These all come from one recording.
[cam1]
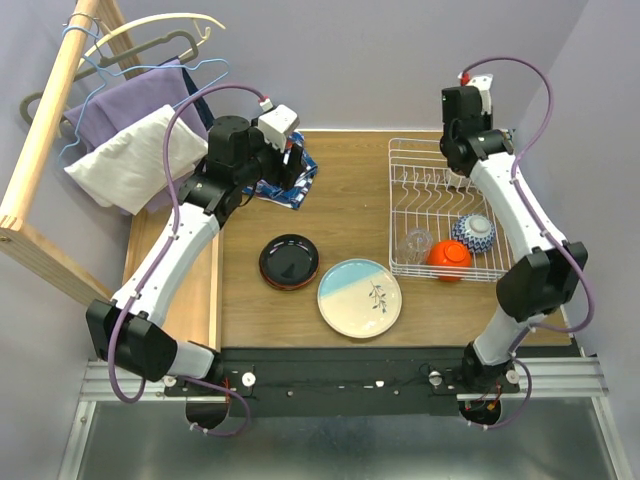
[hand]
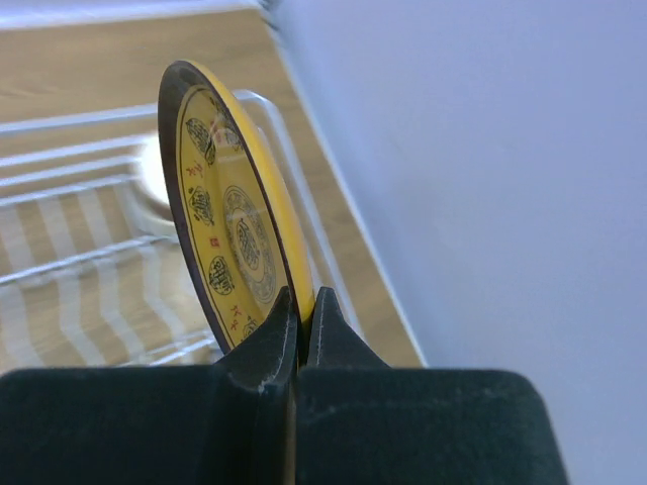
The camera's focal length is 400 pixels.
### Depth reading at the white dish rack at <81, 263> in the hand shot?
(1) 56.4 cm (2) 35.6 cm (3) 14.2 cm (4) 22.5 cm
(2)

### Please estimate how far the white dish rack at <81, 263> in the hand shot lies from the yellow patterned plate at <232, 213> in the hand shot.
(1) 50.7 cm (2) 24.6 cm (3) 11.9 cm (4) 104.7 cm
(2)

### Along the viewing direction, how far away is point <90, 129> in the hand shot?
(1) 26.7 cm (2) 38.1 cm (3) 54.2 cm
(2)

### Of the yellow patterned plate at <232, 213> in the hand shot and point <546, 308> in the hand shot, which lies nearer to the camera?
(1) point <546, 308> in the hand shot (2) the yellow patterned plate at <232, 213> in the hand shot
(2)

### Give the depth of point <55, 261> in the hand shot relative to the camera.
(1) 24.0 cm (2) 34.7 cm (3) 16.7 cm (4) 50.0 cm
(2)

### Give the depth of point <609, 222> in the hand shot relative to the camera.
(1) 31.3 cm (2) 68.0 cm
(1)

